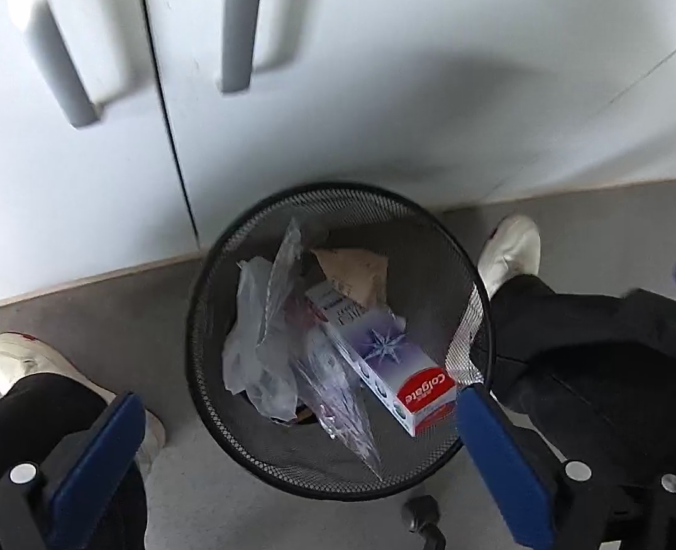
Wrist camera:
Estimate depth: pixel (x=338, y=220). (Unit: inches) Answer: About 15.5 in
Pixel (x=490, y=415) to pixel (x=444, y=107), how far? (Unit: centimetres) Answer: About 26.3 cm
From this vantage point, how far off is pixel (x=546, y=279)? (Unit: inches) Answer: About 29.3 in
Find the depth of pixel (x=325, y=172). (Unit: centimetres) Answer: About 35.7 cm
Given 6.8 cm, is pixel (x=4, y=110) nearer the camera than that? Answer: No
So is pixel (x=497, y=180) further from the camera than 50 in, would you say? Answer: No
